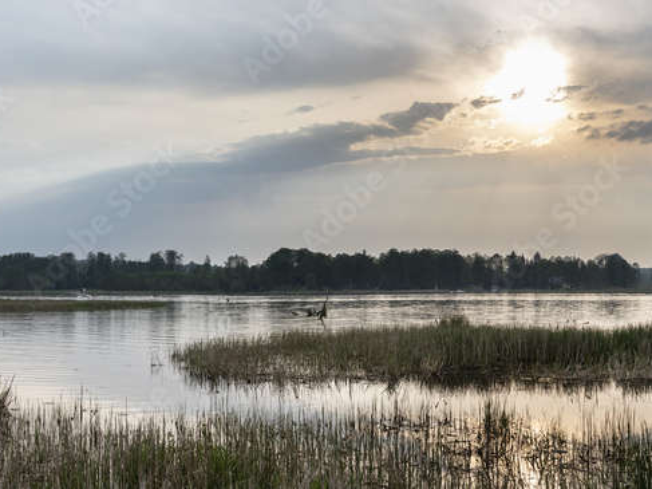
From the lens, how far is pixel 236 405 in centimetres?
2122

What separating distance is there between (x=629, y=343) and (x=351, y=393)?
1200 centimetres

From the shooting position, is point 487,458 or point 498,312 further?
point 498,312

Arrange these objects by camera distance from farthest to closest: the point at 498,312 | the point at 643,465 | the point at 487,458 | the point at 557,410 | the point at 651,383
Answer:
the point at 498,312 > the point at 651,383 > the point at 557,410 > the point at 487,458 > the point at 643,465

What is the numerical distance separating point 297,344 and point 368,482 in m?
22.8

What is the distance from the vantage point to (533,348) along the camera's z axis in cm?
2861

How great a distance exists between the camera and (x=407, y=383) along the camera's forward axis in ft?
82.1

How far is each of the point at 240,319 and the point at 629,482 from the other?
61144 mm

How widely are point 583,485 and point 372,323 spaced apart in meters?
44.6

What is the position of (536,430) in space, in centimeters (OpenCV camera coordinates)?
(434, 387, 1573)

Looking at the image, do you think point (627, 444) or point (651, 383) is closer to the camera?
point (627, 444)

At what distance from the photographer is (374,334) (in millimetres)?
33970

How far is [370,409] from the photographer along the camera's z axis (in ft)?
64.3

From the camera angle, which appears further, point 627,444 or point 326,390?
point 326,390

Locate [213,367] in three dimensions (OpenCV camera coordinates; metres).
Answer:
(-3.89, 4.40, 28.89)

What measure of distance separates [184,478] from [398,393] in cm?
1245

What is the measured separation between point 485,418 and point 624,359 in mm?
12334

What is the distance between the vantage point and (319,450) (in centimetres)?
1257

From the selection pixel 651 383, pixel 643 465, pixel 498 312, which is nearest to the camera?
pixel 643 465

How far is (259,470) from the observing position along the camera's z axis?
38.5ft

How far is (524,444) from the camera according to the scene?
572 inches

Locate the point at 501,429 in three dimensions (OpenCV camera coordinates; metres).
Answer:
(3.54, 3.75, 15.48)

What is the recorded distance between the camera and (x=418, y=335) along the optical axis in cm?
3225
